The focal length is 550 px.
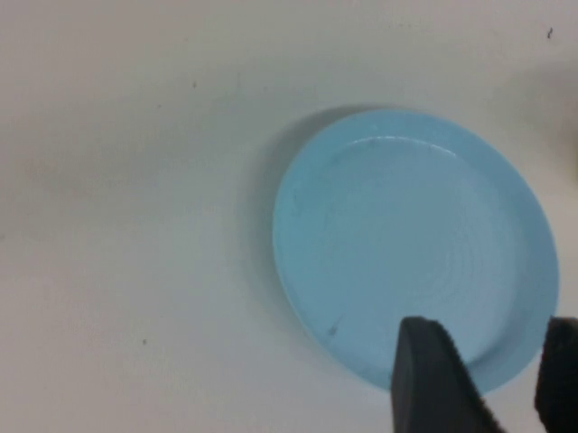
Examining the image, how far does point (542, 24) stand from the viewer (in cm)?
47.4

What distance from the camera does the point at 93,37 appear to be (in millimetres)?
381

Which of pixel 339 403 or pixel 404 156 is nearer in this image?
pixel 339 403

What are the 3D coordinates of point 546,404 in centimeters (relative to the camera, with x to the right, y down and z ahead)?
(5.4, 3.9, 11.8)

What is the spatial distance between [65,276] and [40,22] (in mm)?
188

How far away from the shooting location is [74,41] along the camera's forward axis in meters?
0.376

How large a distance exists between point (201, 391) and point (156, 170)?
13.8 centimetres

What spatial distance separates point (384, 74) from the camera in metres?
0.416

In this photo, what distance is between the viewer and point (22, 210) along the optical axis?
1.034 feet

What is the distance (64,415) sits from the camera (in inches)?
10.79

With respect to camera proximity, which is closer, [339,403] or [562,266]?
[339,403]

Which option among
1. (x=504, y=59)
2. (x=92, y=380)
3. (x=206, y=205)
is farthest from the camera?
(x=504, y=59)

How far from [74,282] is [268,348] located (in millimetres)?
113

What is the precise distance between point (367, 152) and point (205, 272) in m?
0.137

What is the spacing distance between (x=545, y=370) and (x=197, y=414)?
0.209m

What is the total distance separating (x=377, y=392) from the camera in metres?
0.312

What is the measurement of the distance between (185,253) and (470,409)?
260mm

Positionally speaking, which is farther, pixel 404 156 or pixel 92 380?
pixel 404 156

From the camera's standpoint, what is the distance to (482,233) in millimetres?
365

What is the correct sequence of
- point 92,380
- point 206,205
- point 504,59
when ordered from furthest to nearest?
point 504,59
point 206,205
point 92,380

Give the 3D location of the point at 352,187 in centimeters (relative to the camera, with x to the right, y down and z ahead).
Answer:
(4.0, -2.3, 35.8)

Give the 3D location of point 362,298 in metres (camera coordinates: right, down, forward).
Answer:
(0.043, 0.046, 0.328)

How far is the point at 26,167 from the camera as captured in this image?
1.075 ft
